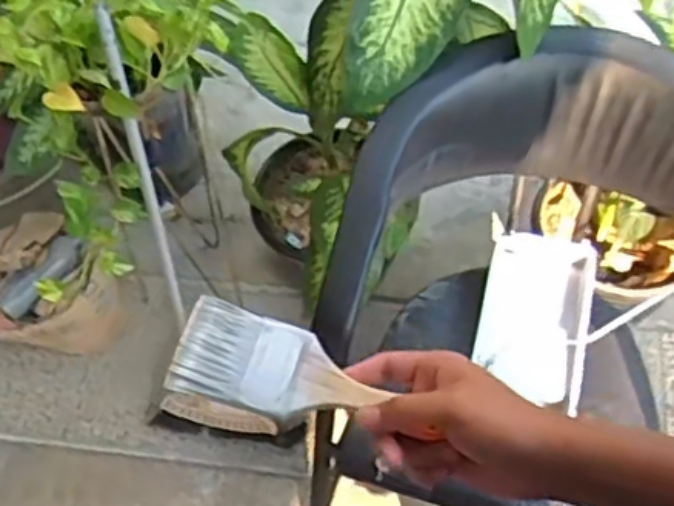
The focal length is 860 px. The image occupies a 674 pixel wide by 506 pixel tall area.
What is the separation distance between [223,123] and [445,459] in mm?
1917

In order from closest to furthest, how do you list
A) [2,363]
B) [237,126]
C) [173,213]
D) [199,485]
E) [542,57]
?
1. [542,57]
2. [199,485]
3. [2,363]
4. [173,213]
5. [237,126]

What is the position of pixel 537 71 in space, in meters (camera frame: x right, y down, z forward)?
(0.291, -0.263, 1.273)

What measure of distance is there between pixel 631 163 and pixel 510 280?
0.27m

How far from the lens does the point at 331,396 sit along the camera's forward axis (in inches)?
22.14

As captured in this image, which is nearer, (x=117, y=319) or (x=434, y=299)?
(x=434, y=299)

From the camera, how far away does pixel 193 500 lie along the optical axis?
169.4 cm

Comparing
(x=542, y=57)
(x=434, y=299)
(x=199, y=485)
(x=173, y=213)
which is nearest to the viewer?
(x=542, y=57)

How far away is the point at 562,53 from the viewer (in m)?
1.26

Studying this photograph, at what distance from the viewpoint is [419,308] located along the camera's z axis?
1419mm

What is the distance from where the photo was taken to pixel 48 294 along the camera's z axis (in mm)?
1527

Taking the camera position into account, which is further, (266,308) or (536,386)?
(266,308)

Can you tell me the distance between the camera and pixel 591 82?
1.27 meters

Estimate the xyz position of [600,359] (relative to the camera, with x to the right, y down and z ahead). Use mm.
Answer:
(377, 152, 1240)

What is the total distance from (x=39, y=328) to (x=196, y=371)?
4.474 feet

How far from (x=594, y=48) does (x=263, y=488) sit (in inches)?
40.31

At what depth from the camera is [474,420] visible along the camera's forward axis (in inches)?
20.59

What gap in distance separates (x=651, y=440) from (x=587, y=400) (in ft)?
2.71

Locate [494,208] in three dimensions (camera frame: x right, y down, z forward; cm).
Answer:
(39.5, -11.1, 218.4)

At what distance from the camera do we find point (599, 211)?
1.67m

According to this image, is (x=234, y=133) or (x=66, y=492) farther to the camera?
(x=234, y=133)

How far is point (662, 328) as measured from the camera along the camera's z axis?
187.0 cm

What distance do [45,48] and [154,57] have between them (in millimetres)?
160
